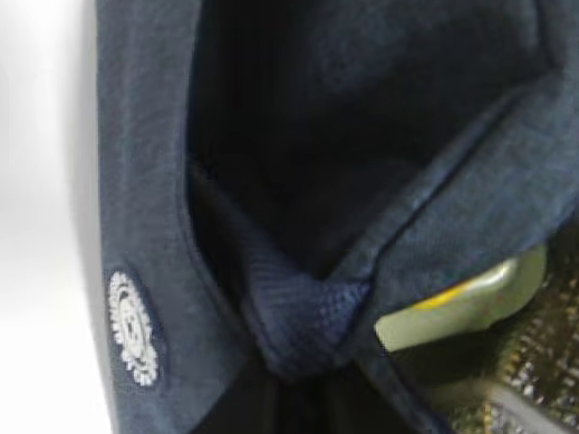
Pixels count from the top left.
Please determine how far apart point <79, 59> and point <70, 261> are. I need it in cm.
8.7 centimetres
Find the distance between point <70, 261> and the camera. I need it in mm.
229 millimetres
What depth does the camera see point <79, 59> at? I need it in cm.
23.8 centimetres
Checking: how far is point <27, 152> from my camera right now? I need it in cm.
22.7 centimetres
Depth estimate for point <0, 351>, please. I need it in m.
0.216 metres
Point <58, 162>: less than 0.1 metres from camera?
no
